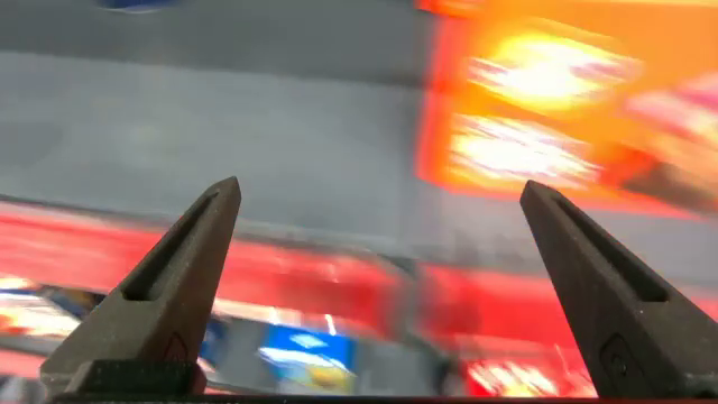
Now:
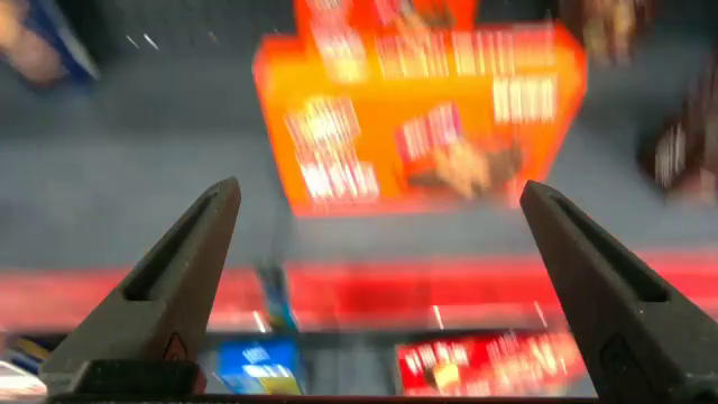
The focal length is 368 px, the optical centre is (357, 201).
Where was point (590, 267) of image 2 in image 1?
on the gripper
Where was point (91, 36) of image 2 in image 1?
out of view
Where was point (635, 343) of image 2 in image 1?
on the gripper
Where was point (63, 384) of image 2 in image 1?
on the gripper
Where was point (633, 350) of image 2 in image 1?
on the gripper
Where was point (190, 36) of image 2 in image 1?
out of view
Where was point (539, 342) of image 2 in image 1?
hidden
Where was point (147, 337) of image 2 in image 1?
on the gripper
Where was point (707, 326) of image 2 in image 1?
on the gripper
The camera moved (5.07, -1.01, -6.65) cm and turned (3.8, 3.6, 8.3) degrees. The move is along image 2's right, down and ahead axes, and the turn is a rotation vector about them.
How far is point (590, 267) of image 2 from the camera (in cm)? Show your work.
Match in image 1: it moves with the camera, so can't triangulate
Depth: about 8.6 cm
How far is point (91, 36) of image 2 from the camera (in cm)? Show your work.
Match in image 1: out of view, so can't triangulate
Depth: about 42.1 cm
